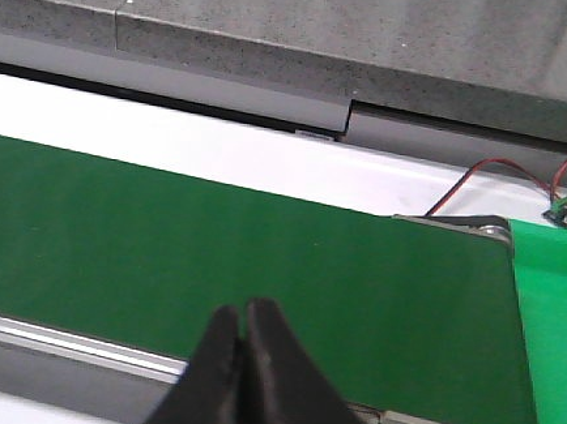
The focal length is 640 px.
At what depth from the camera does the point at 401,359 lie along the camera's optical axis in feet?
1.151

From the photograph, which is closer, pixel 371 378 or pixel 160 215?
pixel 371 378

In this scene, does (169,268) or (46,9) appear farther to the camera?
(46,9)

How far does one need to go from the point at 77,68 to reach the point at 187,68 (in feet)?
0.373

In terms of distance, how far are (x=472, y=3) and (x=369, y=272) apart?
43.2 centimetres

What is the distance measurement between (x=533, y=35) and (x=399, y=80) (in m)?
0.181

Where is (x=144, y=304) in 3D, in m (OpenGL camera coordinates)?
(-0.077, -0.051, -0.354)

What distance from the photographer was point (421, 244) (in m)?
0.424

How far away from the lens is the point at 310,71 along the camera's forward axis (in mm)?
574

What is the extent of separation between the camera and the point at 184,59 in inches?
23.14

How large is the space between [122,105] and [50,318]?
0.337 m

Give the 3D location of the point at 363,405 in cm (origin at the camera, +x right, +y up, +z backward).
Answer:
(3.9, -9.4, -32.6)

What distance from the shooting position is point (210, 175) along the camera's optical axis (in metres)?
0.563

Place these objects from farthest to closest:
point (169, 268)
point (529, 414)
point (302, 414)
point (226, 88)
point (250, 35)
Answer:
point (226, 88) > point (250, 35) > point (169, 268) > point (529, 414) > point (302, 414)

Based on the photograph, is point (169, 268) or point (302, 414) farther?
point (169, 268)

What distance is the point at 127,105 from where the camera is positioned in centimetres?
63.0

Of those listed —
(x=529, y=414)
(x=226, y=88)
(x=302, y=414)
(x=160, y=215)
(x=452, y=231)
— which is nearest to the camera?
(x=302, y=414)

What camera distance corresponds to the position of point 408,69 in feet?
1.838

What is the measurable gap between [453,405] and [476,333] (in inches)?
2.09

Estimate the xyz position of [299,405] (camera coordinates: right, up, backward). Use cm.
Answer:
(0.2, -2.3, -8.0)

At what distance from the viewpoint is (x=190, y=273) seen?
0.376 meters

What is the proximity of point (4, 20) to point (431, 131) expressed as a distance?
0.418 meters

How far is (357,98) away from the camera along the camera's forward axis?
22.87 inches
